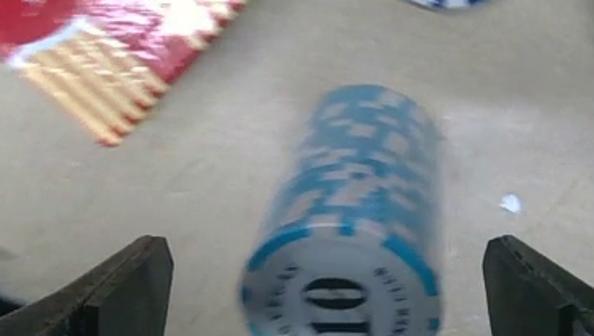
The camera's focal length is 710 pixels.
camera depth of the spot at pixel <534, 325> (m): 0.111
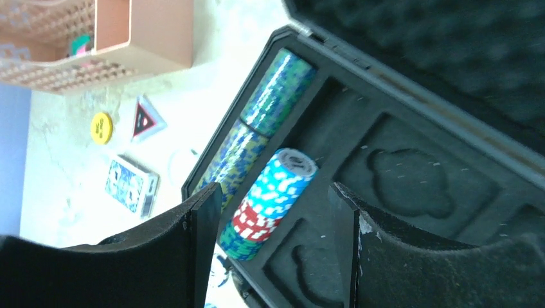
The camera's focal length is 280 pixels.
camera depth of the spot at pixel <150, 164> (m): 0.400
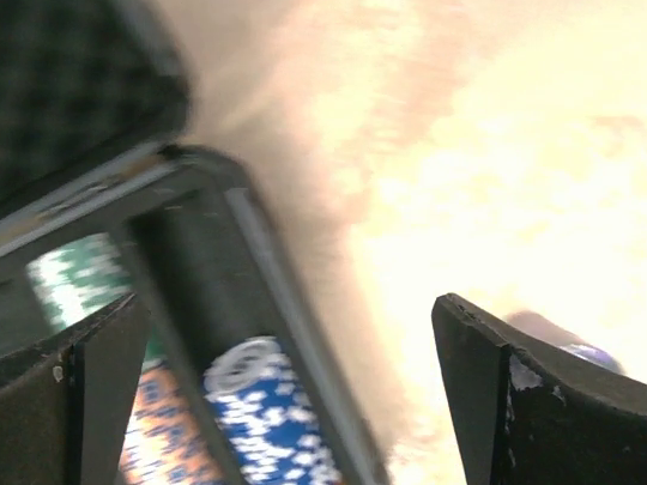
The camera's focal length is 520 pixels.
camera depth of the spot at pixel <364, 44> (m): 0.277
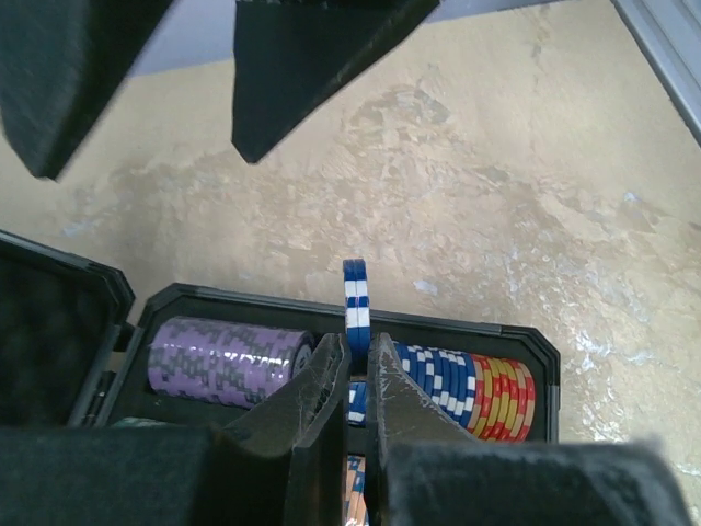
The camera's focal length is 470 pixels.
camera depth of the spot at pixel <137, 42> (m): 0.083
